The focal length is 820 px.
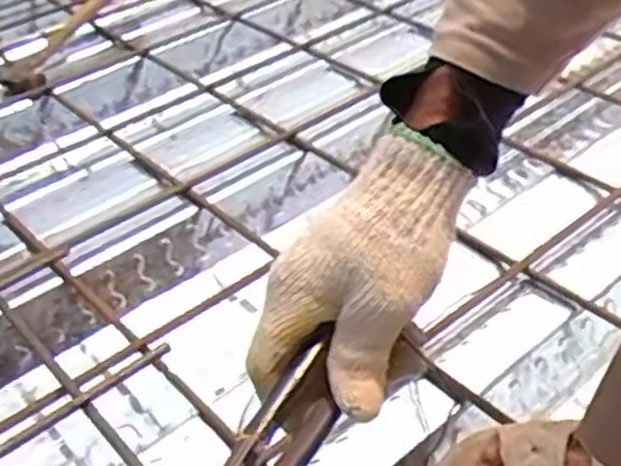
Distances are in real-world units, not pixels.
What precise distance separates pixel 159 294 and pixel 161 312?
0.054 feet

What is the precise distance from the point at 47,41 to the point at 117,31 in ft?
0.339

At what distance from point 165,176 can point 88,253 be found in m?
0.137

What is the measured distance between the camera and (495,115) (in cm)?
42.2

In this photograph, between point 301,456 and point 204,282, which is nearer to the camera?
point 301,456

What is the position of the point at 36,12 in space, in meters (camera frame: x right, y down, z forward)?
(-0.414, -0.333, 1.233)

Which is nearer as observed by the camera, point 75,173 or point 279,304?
point 279,304

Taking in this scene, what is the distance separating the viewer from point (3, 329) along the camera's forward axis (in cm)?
69.9

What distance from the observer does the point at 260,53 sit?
1275 millimetres

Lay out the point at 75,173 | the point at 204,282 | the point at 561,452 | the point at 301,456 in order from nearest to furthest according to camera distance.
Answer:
the point at 301,456 → the point at 561,452 → the point at 204,282 → the point at 75,173

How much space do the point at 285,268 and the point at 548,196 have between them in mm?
470

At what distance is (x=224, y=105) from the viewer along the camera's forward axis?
1.036m

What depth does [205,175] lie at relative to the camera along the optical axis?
839 millimetres

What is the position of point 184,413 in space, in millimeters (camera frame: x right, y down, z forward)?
(-105, 151, 692)

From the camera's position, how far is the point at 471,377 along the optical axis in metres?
0.631

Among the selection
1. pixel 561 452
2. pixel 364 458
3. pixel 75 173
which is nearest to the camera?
pixel 561 452

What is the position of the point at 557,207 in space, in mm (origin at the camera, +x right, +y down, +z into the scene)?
(241, -25, 803)

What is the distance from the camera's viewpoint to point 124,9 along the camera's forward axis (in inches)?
47.68

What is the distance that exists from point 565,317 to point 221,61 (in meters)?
0.731

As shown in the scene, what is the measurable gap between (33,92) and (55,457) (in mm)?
538

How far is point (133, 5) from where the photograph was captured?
4.013ft

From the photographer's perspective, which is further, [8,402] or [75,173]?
[75,173]

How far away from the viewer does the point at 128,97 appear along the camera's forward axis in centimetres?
114.4
